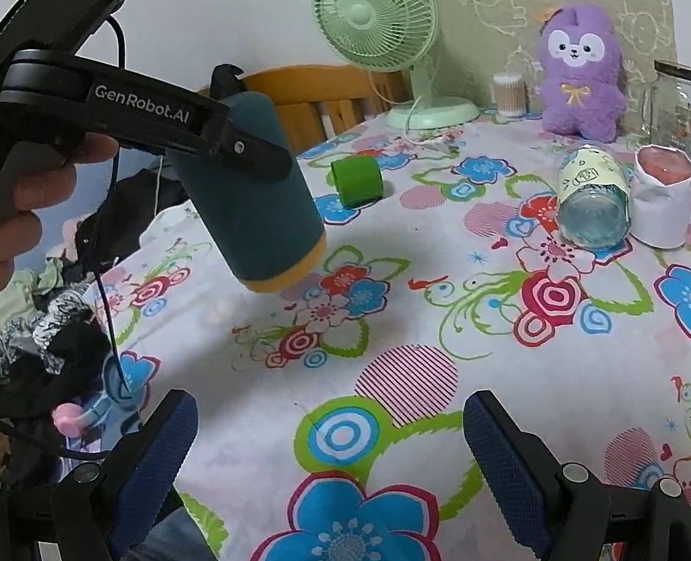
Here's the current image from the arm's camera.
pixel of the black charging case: Not in frame
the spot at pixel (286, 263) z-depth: 20.6 centimetres
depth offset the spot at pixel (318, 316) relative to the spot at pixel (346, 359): 4.0 centimetres
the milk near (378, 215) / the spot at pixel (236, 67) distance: Not in view
